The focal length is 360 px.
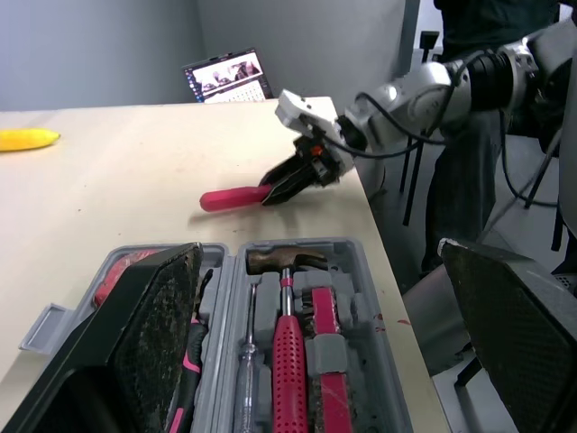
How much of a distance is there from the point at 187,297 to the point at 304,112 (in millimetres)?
297

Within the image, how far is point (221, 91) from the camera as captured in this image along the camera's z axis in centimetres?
106.3

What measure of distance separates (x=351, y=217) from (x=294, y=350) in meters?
0.183

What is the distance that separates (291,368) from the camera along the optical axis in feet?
0.777

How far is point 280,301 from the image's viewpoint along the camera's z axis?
287mm

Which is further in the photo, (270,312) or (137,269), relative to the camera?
(270,312)

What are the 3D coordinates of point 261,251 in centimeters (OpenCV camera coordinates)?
(-2.7, 3.1, 33.0)

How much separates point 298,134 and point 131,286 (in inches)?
20.93

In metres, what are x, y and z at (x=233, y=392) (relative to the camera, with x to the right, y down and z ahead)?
(-0.037, 0.114, 0.230)

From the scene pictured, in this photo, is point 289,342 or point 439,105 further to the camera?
point 439,105

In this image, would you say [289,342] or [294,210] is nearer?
[289,342]

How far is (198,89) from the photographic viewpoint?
3.352 ft

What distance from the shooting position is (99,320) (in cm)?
6.1

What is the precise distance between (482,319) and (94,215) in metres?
0.461

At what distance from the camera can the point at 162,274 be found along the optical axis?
74 millimetres

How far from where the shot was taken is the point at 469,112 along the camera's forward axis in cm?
36.6

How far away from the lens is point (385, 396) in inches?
8.69

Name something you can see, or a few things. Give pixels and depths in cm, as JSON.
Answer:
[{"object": "person", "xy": [479, 27], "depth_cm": 83.9}, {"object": "laptop", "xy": [226, 73], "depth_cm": 107.4}]
